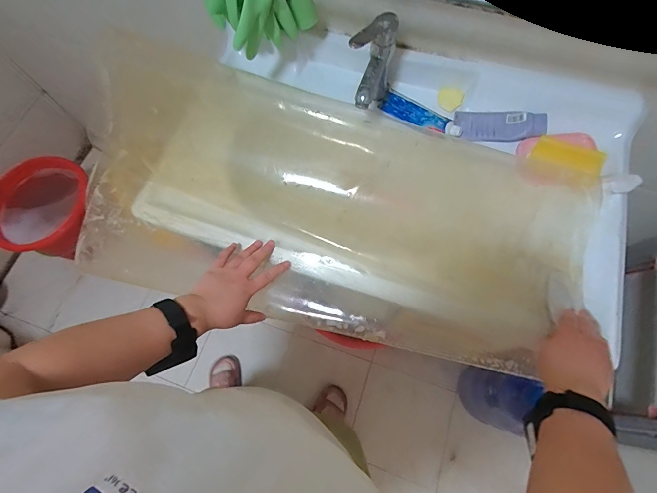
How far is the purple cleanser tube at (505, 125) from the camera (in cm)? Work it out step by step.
Endpoints: (454, 124), (547, 124)
Actual size ≈ 17.4 cm
Apparent size = 547 − 454 = 93 px
Focal length ≈ 340 px
Depth = focal length × actual size / apparent size = 340 × 17.4 / 93 = 63.6 cm
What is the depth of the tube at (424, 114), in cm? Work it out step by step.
Endpoints: (383, 98), (458, 137)
Actual size ≈ 16.2 cm
Apparent size = √((458 − 383)² + (137 − 98)²) = 85 px
Depth = focal length × actual size / apparent size = 340 × 16.2 / 85 = 64.8 cm
